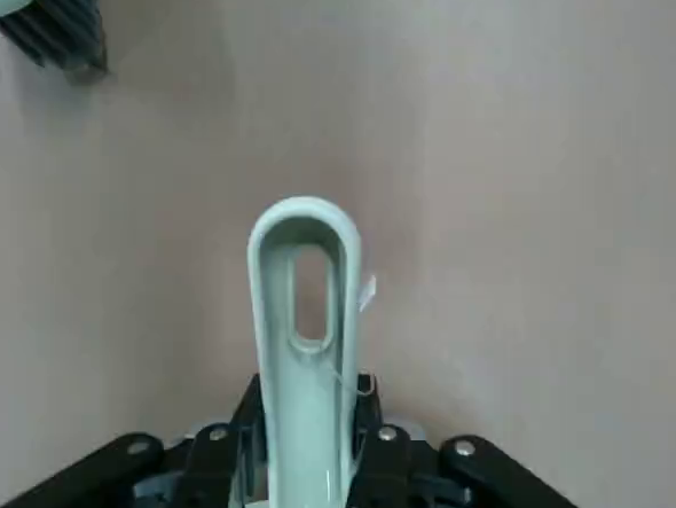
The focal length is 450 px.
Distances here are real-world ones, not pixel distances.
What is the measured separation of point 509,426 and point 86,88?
287 millimetres

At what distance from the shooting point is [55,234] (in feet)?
0.803

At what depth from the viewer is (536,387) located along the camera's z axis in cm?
22.9

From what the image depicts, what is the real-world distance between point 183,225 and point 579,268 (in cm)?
20.6

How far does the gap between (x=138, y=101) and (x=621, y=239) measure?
25.8 cm

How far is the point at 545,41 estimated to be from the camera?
8.42 inches

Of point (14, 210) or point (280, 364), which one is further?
point (14, 210)

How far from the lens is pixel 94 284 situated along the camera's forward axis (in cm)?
24.5

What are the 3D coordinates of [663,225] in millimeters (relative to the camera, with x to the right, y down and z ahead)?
(161, -14, 217)

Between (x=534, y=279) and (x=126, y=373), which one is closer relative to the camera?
(x=534, y=279)

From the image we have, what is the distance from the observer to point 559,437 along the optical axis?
230mm

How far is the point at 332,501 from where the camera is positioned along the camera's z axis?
0.158 metres

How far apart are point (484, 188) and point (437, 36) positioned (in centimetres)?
7.9

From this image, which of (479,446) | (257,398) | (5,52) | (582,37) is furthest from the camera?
(5,52)

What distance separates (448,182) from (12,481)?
30.2 cm

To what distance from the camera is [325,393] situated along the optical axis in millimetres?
155

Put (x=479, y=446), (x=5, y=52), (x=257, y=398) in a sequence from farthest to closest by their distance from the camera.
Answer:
(x=5, y=52) > (x=257, y=398) > (x=479, y=446)

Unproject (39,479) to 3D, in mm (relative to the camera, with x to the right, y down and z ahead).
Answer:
(-175, 132, 259)

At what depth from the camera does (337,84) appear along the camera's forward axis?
224 millimetres

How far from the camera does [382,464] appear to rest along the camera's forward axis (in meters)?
0.095

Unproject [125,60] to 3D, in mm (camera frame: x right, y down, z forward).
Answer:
(-112, -102, 233)

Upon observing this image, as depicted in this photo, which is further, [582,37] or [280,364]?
[582,37]

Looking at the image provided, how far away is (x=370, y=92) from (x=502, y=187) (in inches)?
3.21
